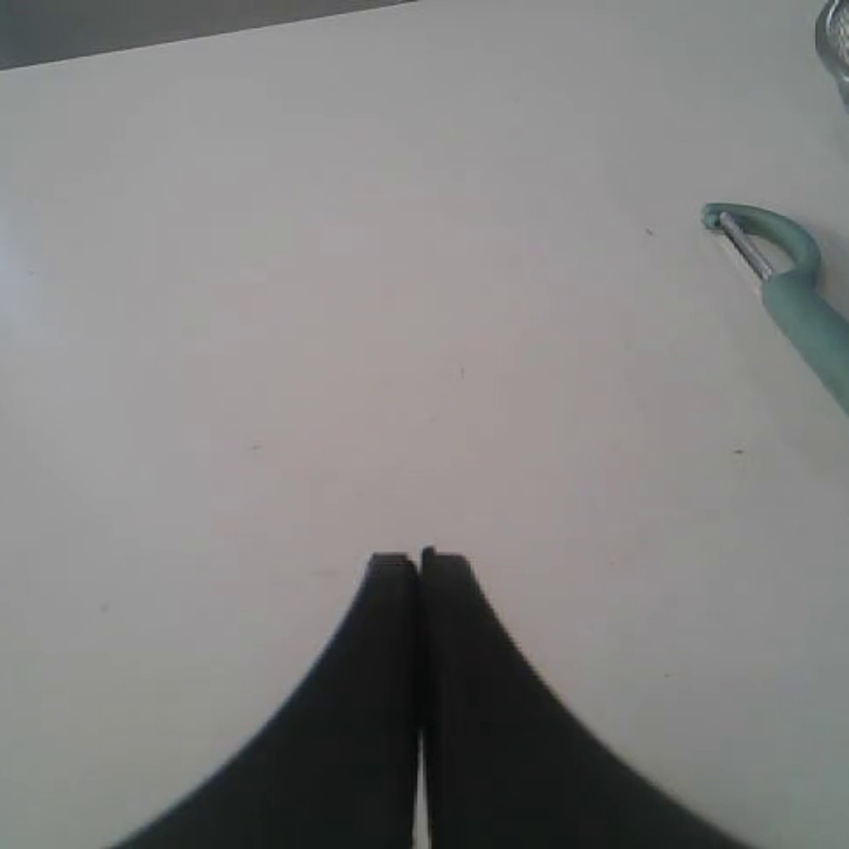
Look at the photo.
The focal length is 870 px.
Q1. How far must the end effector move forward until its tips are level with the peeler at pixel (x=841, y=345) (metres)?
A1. 0.192 m

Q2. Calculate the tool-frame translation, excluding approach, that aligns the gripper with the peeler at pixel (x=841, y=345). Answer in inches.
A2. right 5.9 in, then down 0.9 in

